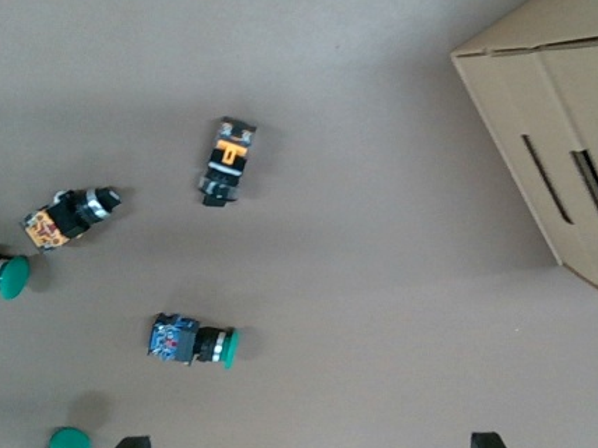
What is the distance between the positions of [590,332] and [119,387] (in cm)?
49.4

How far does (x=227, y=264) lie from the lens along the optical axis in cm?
51.8

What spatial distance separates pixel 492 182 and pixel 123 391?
417mm

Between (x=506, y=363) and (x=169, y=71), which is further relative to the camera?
(x=506, y=363)

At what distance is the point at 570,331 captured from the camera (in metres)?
0.549

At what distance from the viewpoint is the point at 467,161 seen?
1.634 feet

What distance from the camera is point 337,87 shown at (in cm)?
47.8

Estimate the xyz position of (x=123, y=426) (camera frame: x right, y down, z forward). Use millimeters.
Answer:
(-178, 208, 560)

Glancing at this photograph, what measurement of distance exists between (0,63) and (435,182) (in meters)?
0.383

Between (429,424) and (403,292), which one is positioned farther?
(429,424)

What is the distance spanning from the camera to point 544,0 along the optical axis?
16.15 inches

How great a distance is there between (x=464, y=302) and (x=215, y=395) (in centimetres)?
27.1

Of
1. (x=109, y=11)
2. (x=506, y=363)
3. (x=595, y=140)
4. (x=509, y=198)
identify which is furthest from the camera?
(x=506, y=363)

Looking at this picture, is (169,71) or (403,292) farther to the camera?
(403,292)

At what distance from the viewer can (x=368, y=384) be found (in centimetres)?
55.8

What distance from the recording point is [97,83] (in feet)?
1.550

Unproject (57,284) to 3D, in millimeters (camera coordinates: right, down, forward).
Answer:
(-222, 56, 518)

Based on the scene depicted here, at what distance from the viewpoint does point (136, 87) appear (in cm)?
47.4

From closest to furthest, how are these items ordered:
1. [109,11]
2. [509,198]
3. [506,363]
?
[109,11] → [509,198] → [506,363]

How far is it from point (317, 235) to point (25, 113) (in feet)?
0.884

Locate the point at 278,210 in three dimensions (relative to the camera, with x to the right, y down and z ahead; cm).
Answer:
(-1.8, -1.2, 50.6)

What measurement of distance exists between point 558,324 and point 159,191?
42.3 centimetres

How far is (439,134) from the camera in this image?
491mm
